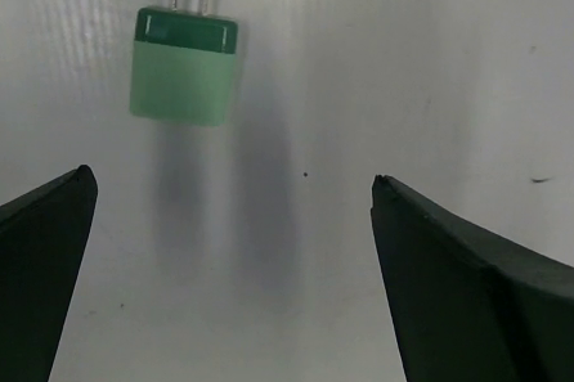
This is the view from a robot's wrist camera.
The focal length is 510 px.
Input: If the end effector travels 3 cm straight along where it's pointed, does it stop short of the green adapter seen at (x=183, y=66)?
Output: Yes.
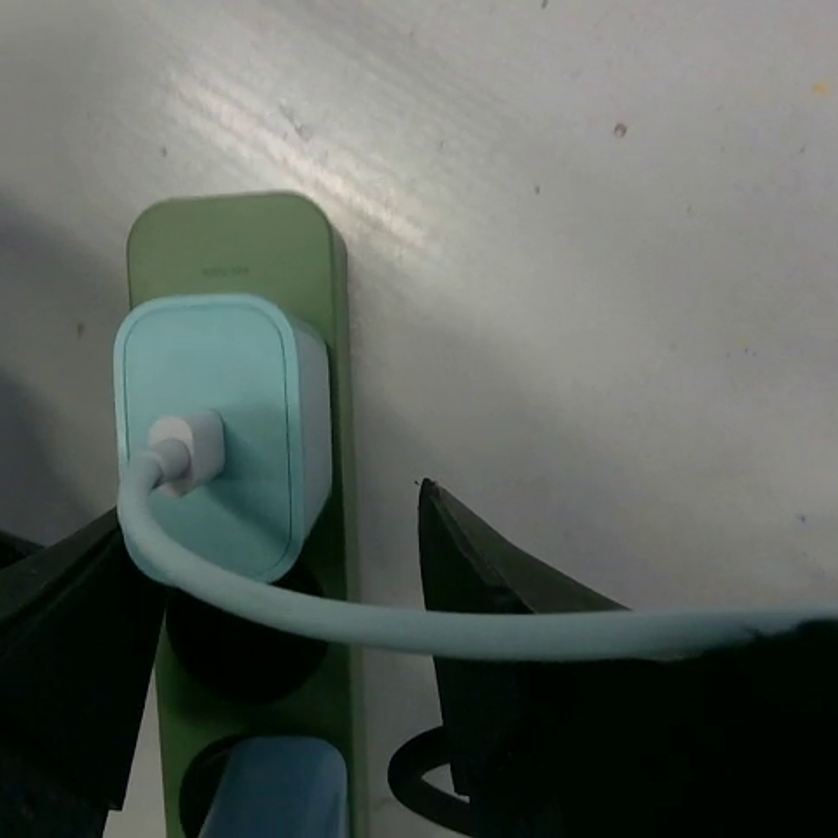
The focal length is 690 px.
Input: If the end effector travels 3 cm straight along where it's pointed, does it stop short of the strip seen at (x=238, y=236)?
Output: Yes.
